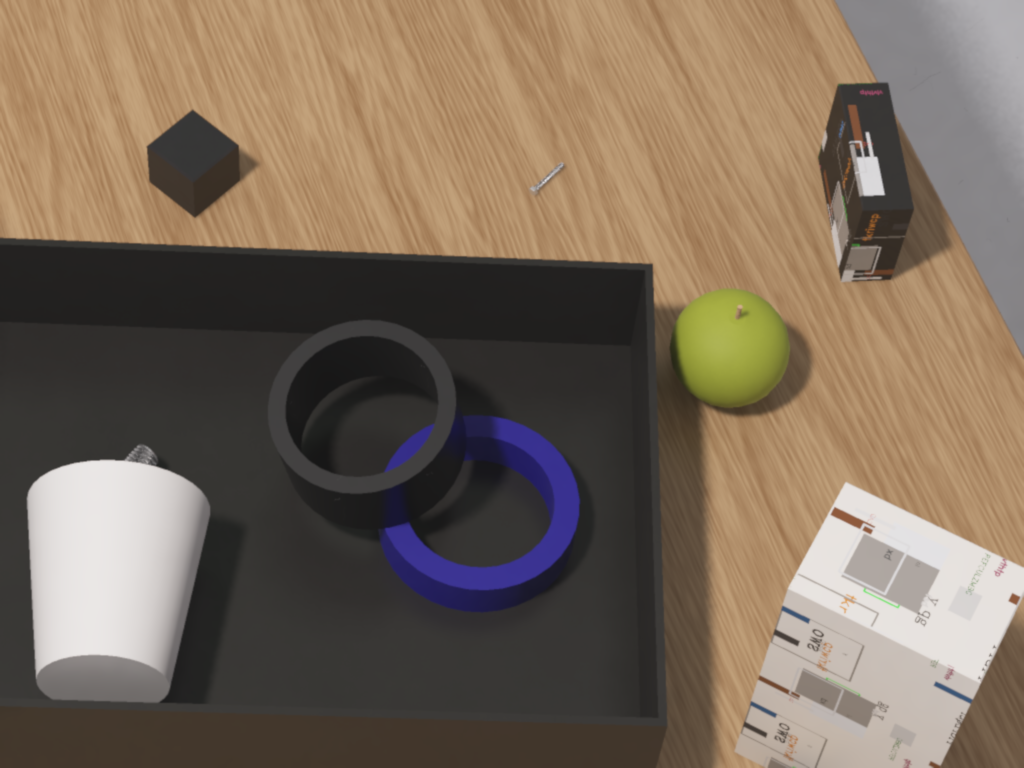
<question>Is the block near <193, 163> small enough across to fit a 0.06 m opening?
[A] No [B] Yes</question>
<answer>[B]</answer>
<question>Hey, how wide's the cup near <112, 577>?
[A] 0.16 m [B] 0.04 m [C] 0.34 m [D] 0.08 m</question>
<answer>[D]</answer>
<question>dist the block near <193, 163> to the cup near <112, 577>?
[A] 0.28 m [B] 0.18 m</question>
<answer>[A]</answer>
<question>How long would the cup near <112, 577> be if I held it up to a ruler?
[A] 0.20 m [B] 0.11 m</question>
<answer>[B]</answer>
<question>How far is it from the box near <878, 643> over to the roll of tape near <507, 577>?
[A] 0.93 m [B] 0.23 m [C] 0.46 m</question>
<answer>[B]</answer>
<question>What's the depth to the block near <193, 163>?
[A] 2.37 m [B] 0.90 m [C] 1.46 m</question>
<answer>[C]</answer>
